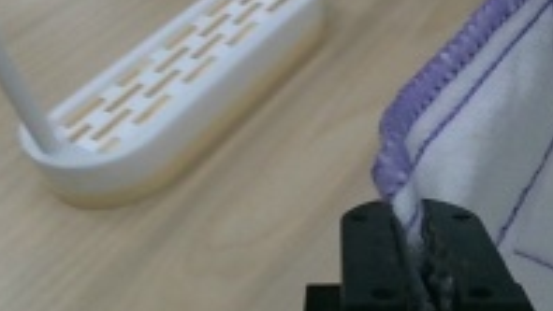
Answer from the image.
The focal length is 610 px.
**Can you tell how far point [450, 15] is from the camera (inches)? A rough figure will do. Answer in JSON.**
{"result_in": 12}

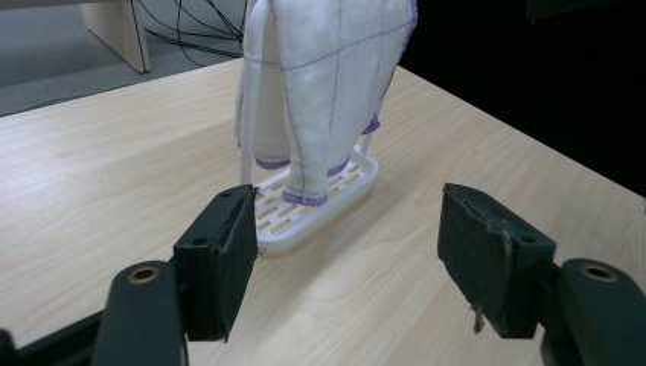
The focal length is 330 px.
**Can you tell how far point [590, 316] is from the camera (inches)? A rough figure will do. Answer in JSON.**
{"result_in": 2}

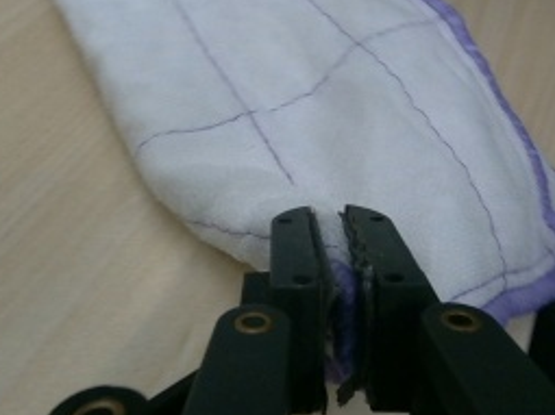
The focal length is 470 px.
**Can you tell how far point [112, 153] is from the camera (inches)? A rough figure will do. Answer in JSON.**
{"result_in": 5}

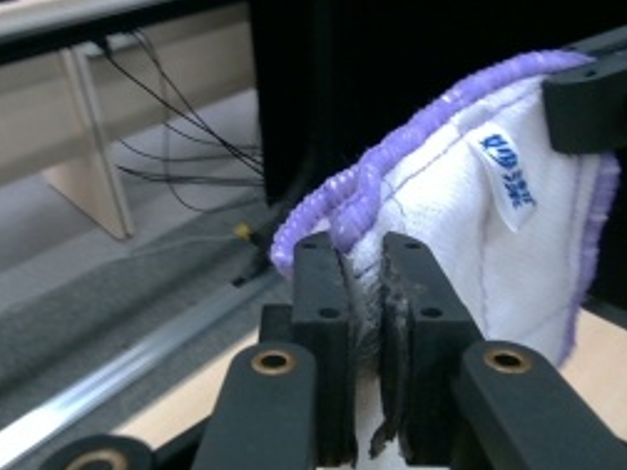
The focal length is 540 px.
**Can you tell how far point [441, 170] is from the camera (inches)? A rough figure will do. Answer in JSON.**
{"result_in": 5}

